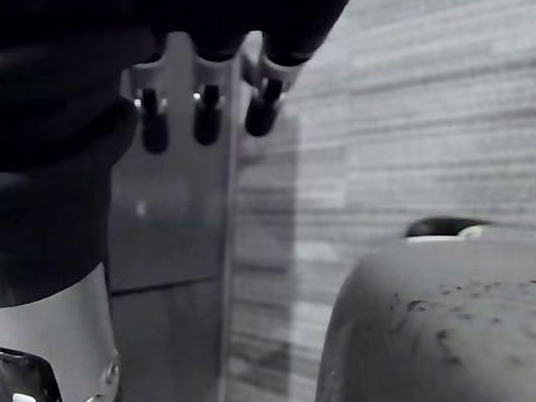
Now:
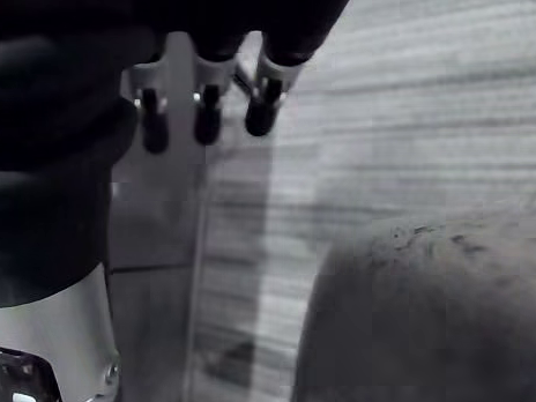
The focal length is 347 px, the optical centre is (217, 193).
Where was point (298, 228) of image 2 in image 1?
[329, 233]
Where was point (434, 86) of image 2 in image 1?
[467, 77]
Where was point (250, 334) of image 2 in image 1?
[284, 342]
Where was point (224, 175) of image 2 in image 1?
[251, 181]
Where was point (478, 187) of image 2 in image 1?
[522, 182]
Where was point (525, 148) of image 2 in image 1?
out of view
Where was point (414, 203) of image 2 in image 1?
[452, 203]
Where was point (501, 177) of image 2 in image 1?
out of view
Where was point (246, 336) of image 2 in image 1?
[281, 345]
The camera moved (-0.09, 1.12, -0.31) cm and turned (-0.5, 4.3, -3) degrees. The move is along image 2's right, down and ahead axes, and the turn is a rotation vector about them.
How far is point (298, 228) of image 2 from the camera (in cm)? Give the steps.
Match in image 1: (329, 233)
Lens distortion: small
With the camera's turn undone = (329, 233) rotated by (0.5, -4.3, 3) degrees = (299, 234)
Parallax in y = 234 - 228 = 6 px, too small to triangulate
Estimated depth ~ 65.5 cm
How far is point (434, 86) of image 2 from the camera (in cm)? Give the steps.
Match in image 1: (467, 77)
Lens distortion: small
With the camera's turn undone = (467, 77) rotated by (0.5, -4.3, 3) degrees = (435, 91)
Parallax in y = 91 - 86 = 5 px, too small to triangulate
Estimated depth ~ 56.1 cm
